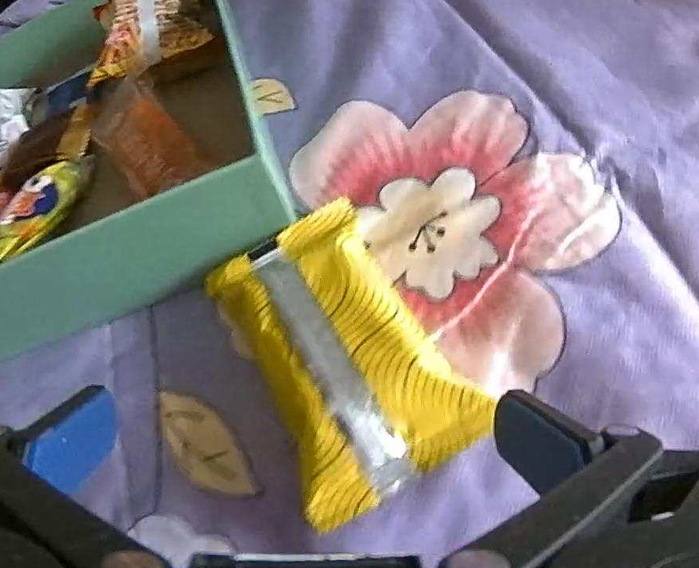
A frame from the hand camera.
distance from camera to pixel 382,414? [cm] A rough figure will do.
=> 18 centimetres
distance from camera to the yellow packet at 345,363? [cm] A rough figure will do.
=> 19 centimetres
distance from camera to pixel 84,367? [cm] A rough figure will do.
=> 24 centimetres
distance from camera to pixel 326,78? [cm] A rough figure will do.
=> 31 centimetres
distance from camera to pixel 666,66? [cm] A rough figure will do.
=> 27 centimetres
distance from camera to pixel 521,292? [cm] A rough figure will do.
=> 22 centimetres
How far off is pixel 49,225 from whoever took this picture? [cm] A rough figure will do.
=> 26 centimetres
